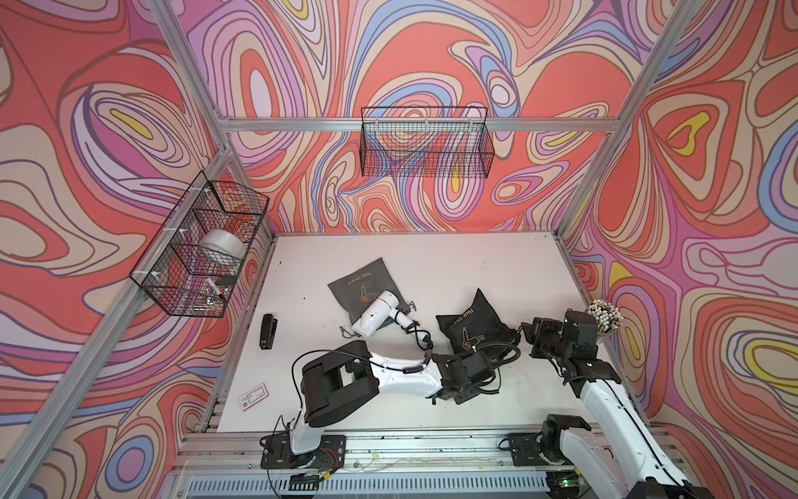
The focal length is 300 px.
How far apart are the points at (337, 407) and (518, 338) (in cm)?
56.4
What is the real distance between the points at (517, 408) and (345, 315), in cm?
56.8
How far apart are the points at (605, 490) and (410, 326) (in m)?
0.549
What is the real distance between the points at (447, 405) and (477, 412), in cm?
8.3
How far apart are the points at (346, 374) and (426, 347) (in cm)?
43.3
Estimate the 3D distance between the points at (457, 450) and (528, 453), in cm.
16.9
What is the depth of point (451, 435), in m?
0.783
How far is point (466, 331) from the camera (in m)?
0.892
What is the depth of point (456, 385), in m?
0.617
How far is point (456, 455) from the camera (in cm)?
75.6
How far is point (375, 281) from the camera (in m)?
1.062
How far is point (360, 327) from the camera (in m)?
0.917
